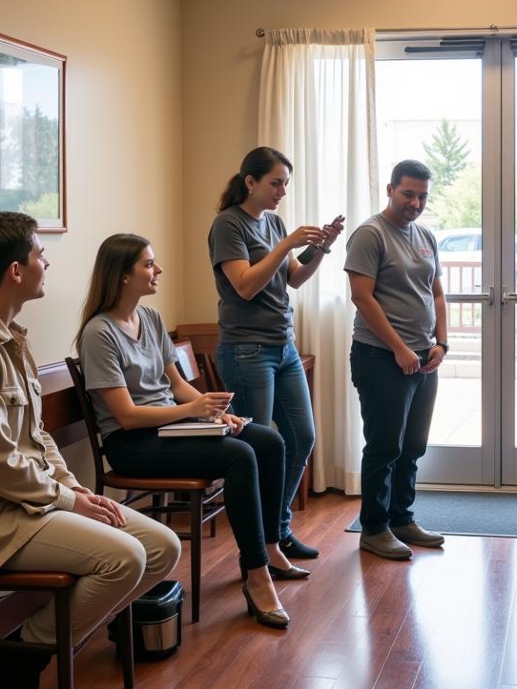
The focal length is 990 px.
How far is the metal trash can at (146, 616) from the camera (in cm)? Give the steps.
Endpoints: (162, 581), (162, 660)
Real span ≈ 24.2 cm
Apparent span = 660 - 581 = 79 px
Distance = focal length * real span / apparent span = 990 * 24.2 / 79 = 303.3 cm
